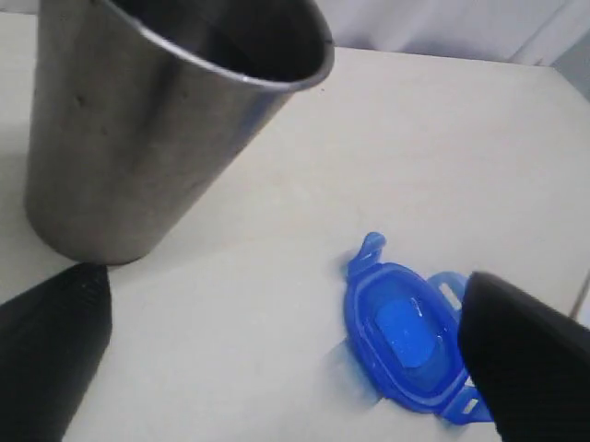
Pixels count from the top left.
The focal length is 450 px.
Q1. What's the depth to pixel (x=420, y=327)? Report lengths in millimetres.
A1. 278

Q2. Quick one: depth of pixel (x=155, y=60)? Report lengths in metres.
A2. 0.106

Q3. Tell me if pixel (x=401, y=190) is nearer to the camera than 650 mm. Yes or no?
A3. yes

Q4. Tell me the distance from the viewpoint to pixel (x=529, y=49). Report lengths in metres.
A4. 0.782

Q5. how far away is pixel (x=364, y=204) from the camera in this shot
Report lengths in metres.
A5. 0.324

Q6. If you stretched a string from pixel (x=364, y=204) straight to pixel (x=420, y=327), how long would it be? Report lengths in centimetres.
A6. 9.1

